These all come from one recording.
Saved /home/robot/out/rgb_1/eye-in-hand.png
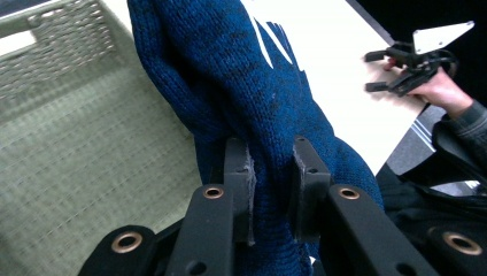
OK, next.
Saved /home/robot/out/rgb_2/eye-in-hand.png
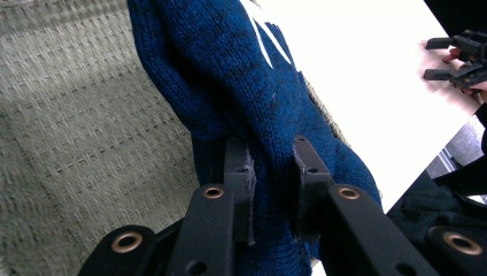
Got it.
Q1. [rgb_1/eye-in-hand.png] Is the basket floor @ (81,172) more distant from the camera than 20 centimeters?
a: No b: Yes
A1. b: Yes

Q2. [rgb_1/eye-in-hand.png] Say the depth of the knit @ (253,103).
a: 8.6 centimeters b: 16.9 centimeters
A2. a: 8.6 centimeters

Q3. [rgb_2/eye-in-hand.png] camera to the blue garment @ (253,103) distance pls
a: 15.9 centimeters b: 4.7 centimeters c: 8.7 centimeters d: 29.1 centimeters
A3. c: 8.7 centimeters

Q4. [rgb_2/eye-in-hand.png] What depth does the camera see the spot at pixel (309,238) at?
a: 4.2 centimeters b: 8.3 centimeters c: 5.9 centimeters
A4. b: 8.3 centimeters

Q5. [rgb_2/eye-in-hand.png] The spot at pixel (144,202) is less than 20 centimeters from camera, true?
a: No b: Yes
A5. a: No

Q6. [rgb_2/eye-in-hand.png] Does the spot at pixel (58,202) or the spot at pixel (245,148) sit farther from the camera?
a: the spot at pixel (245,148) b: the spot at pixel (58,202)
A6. b: the spot at pixel (58,202)

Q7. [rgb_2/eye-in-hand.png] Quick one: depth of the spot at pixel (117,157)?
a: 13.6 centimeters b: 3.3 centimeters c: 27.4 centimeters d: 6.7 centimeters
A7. c: 27.4 centimeters

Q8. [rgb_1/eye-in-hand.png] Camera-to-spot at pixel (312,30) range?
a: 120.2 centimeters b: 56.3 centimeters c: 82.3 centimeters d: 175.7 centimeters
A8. b: 56.3 centimeters

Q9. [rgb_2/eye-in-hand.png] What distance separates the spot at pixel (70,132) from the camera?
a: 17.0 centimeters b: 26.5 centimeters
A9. b: 26.5 centimeters

